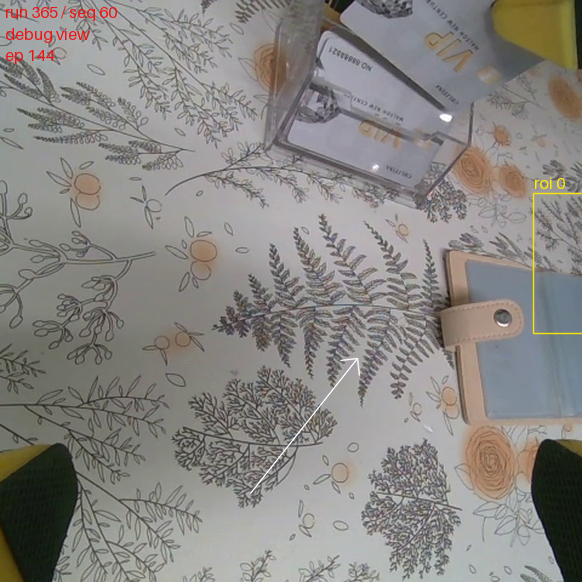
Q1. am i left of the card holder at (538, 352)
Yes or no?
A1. Yes.

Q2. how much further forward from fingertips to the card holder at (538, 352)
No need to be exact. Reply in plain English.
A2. The along-axis distance from the fingertips to the card holder at (538, 352) works out to 17 centimetres.

